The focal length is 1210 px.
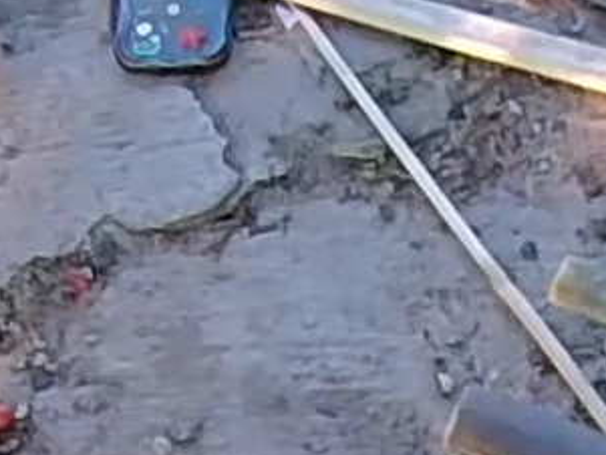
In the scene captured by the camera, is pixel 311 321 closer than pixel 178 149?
Yes

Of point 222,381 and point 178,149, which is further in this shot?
point 178,149

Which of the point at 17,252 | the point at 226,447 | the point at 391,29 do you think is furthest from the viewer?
the point at 391,29

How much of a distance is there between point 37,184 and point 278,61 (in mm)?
193

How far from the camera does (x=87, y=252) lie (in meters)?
0.769

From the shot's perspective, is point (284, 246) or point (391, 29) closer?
point (284, 246)

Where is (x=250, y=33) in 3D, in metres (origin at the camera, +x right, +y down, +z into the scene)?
(-0.038, -0.140, 0.883)

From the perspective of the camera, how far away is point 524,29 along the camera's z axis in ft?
2.807

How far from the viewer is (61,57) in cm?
88.0

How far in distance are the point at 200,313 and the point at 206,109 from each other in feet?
0.536

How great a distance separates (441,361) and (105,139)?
0.913ft

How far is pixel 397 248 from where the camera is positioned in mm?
773

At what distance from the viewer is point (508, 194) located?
2.617 ft

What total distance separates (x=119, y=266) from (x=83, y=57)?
19.0 centimetres

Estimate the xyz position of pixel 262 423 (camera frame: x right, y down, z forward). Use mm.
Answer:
(-23, 112, 690)

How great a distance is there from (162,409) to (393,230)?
193mm

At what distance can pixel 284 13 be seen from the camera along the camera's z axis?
0.895 metres

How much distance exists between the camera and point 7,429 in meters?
0.700

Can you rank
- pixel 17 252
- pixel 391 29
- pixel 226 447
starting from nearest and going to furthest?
pixel 226 447, pixel 17 252, pixel 391 29

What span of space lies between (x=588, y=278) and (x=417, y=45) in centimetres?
29.4

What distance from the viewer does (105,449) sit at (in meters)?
0.687

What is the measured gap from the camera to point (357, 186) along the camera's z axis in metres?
0.802

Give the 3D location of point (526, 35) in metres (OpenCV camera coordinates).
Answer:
(0.156, -0.134, 0.852)
